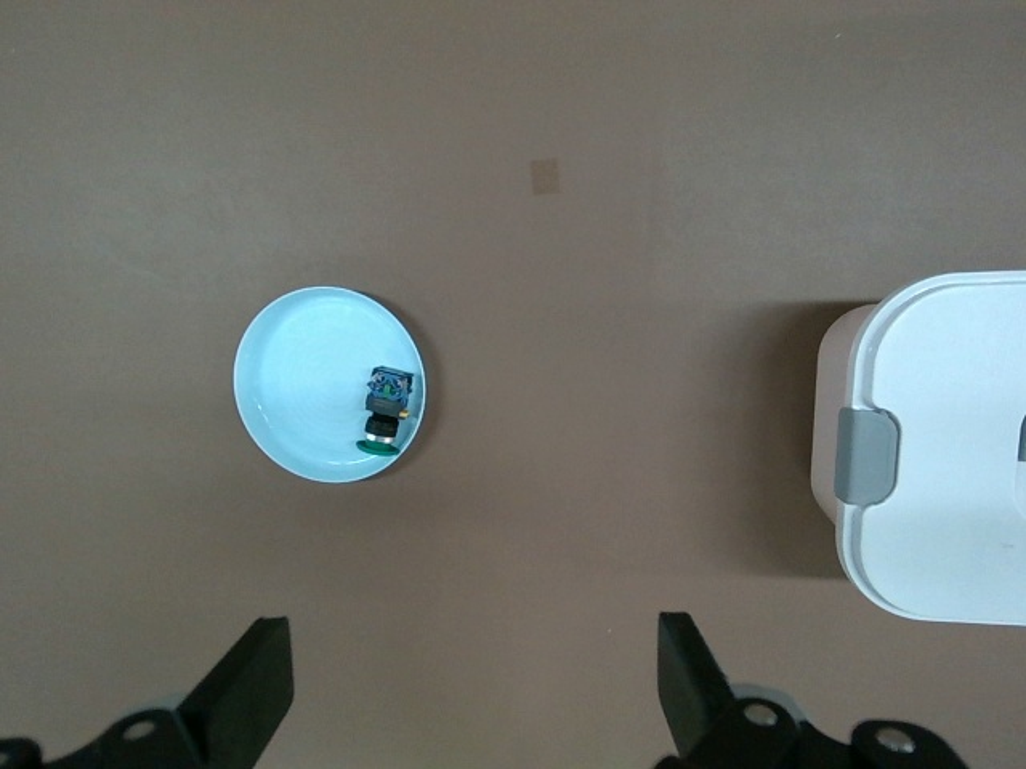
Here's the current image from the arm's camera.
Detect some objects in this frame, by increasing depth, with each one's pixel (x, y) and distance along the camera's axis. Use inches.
1. white plastic container: [919, 468], 16.1 in
2. small toy figure: [390, 390], 22.2 in
3. light blue plate: [303, 364], 23.4 in

